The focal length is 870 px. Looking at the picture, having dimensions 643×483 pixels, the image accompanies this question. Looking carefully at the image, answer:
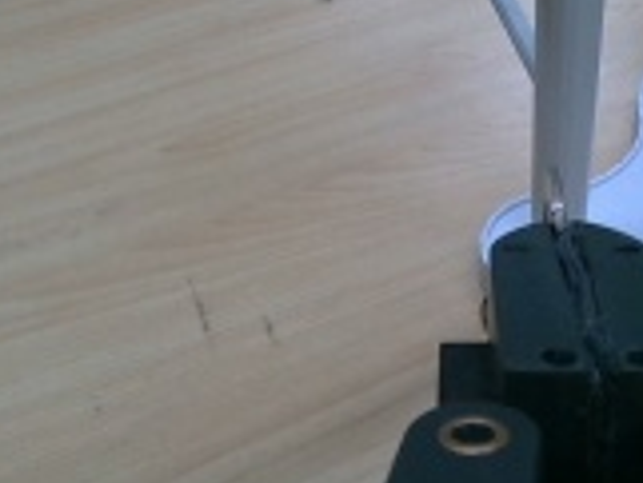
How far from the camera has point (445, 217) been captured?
1.151 feet

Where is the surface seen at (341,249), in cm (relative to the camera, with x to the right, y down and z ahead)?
(0.9, 0.3, 34.6)

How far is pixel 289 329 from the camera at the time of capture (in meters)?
0.32

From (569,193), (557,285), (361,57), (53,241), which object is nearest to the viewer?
(557,285)

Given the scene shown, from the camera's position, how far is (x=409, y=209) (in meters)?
0.36

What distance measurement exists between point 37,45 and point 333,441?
289 millimetres

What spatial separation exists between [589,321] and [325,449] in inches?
8.19

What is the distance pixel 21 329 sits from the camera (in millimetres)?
340

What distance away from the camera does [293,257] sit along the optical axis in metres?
0.35

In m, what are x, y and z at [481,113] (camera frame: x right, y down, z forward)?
(0.074, -0.059, 0.394)

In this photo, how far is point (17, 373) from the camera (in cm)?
32.6

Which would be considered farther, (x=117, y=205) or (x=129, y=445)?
(x=117, y=205)

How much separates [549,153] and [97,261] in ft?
0.60

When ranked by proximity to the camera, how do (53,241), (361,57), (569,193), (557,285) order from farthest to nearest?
(361,57)
(53,241)
(569,193)
(557,285)

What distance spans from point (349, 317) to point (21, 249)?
5.43 inches

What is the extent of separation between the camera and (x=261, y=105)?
0.42 m

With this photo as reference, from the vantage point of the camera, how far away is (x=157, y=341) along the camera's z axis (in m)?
0.33

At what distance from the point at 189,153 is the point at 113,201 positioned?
0.04 meters

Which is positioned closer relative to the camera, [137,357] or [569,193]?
[569,193]

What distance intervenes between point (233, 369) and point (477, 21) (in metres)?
0.23

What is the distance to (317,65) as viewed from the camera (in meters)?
0.43

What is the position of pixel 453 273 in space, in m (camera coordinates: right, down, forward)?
(0.051, 0.012, 0.329)
